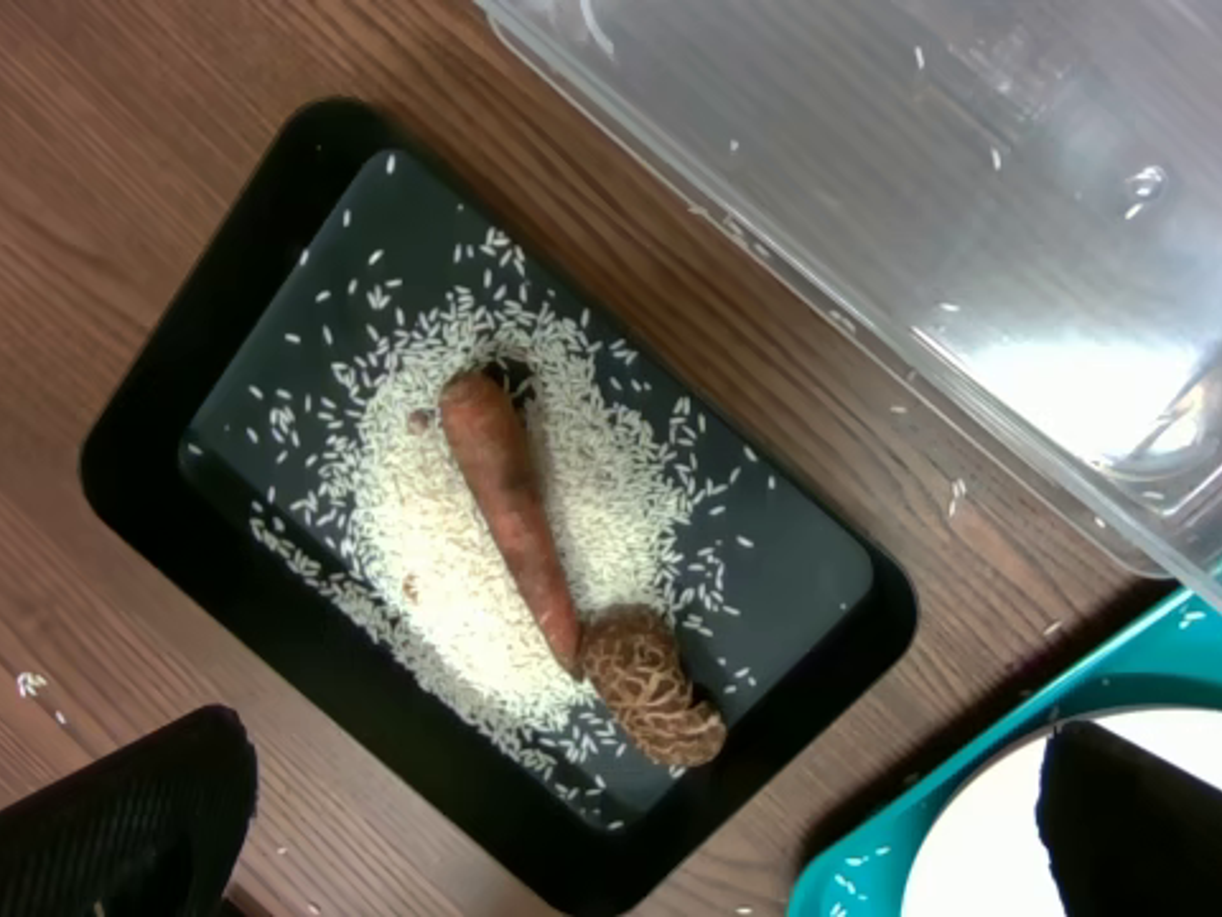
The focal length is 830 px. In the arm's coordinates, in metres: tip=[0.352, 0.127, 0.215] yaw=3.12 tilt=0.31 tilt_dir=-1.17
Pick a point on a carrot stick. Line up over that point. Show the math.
Carrot stick: pixel (484, 434)
Spot straight below the gripper: (724, 453)
Offset right in the image ~ -0.084 m
Offset up in the image ~ 0.008 m
Image right, in the arm's axes = (cos(yaw), sin(yaw)) = (cos(3.12), sin(3.12)) = (-1.000, 0.022)
Image up, in the arm's axes = (-sin(yaw), cos(yaw)) = (-0.022, -1.000)
Move = offset right * image right + offset up * image up = -0.084 * (-1.000, 0.022) + 0.008 * (-0.022, -1.000) = (0.084, -0.010) m
New position = tip + move = (0.352, 0.127) + (0.084, -0.010) = (0.436, 0.117) m
Distance to move = sqrt(0.084**2 + (-0.010)**2) = 0.085 m
Lined up to begin with (within 0.02 m)? 0.085 >= 0.02, so no
